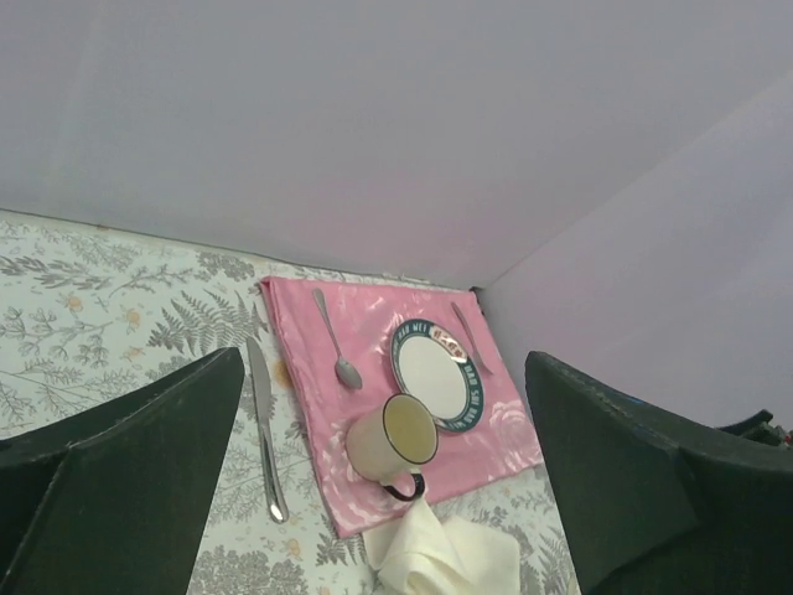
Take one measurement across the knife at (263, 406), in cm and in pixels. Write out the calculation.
True span ≈ 21.8 cm
Edge pixels: (255, 340), (279, 522)
Span in pixels = √((279 − 255)² + (522 − 340)²) = 184 px
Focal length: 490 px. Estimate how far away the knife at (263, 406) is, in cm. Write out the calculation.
Distance from the camera = focal length × true span ÷ span in pixels = 490 × 21.8 ÷ 184 = 58.1 cm
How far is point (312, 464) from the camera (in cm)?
57.9
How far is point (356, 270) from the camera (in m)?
0.840
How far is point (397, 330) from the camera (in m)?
0.783
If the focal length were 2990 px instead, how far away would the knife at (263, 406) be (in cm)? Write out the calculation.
Distance from the camera = focal length × true span ÷ span in pixels = 2990 × 21.8 ÷ 184 = 354.2 cm
